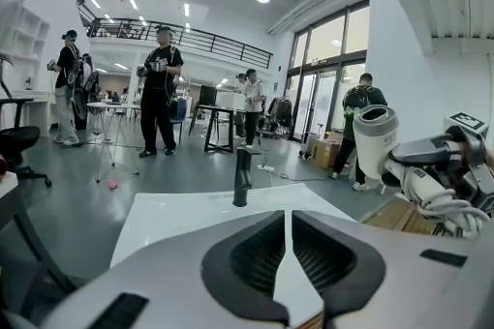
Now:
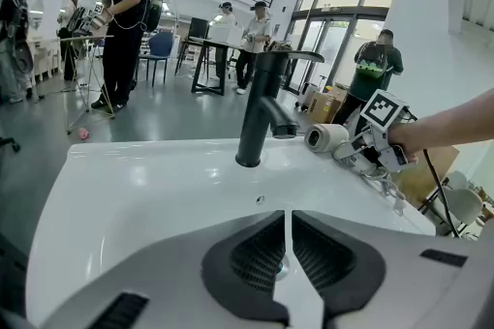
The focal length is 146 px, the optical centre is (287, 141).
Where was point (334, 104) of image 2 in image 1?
[333, 148]
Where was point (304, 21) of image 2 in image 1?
[298, 77]
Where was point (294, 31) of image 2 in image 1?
[291, 86]
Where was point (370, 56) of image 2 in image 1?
[353, 102]
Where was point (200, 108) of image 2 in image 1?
[212, 166]
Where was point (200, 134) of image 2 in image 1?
[212, 188]
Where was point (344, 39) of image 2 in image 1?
[334, 86]
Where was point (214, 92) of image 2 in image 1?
[224, 150]
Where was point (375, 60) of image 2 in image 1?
[358, 104]
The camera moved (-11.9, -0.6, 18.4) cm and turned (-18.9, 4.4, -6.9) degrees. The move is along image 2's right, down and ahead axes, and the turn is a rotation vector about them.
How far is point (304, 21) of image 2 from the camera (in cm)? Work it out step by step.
Same point in image 1: (298, 77)
Lens distortion: too large to triangulate
Estimated depth ≈ 377.9 cm
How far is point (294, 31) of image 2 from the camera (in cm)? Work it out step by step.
Same point in image 1: (291, 86)
Lens distortion: too large to triangulate
Estimated depth ≈ 411.1 cm
